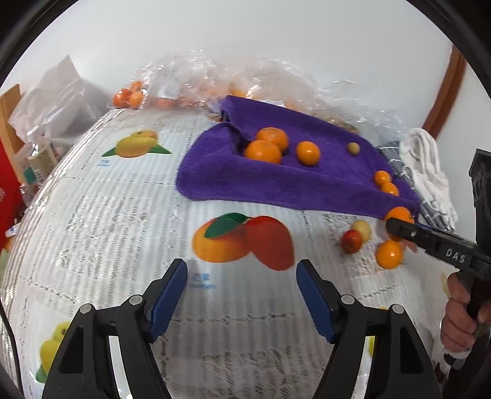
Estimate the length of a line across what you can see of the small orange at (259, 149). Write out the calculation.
True size ≈ 3.8 cm
Edges: (246, 147), (281, 153)
Size in the image = sqrt((281 - 246)^2 + (153 - 147)^2) = 36 px
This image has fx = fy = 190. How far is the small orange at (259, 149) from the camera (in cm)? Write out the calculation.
Depth = focal length * true size / size in the image = 190 * 3.8 / 36 = 20.1 cm
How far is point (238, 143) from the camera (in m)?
0.204
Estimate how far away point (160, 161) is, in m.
0.188
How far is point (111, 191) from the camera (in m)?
0.147
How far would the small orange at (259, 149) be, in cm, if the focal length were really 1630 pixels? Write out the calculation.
Depth = focal length * true size / size in the image = 1630 * 3.8 / 36 = 172.1 cm
